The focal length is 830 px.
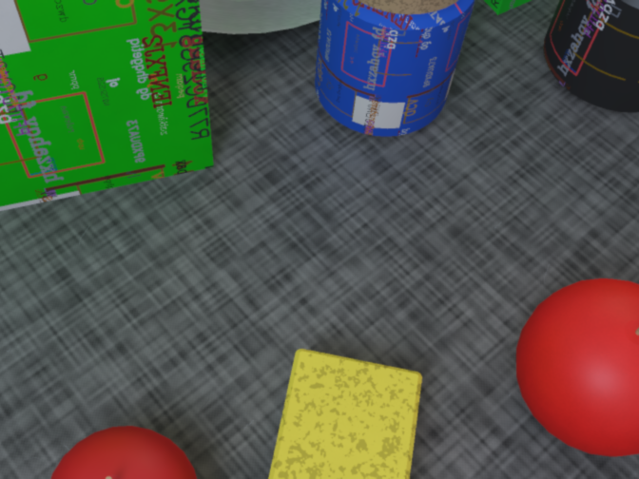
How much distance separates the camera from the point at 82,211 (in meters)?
0.447

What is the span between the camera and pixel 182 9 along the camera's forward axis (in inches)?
14.21

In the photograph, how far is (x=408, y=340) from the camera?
0.420 metres

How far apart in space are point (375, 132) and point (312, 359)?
0.520 feet

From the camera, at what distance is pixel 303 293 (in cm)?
43.0

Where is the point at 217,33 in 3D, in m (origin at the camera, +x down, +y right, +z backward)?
(-0.130, -0.065, -0.521)

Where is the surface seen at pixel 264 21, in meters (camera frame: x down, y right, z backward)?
(-0.134, -0.034, -0.506)

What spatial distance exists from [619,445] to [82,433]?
24.0 centimetres

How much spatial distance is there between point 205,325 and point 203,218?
65mm

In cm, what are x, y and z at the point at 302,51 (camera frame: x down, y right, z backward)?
(-11.7, -1.0, -51.7)

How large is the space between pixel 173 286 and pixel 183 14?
0.140 meters

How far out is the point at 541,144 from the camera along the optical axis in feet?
1.604

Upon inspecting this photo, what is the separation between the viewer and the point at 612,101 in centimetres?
49.1

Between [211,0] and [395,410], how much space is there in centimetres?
29.9

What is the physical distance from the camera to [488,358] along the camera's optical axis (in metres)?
0.417

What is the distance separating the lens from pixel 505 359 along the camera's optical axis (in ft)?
1.371

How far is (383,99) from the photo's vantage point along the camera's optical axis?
45.1 centimetres
